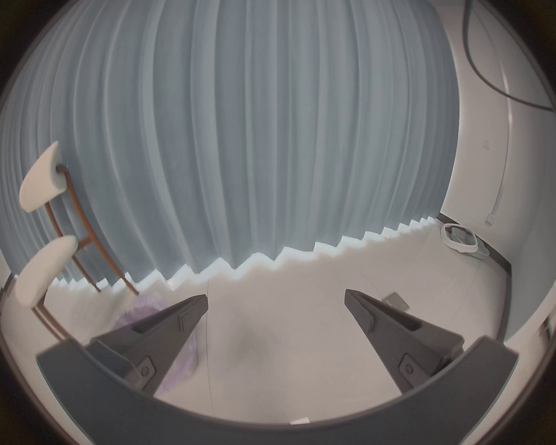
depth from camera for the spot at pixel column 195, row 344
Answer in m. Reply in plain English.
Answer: I'd estimate 0.418m.
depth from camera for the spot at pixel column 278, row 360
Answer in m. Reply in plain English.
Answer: I'd estimate 0.391m.
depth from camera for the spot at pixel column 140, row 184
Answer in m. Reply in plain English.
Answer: I'd estimate 0.448m.
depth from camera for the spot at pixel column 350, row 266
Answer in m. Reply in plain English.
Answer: I'd estimate 0.730m.
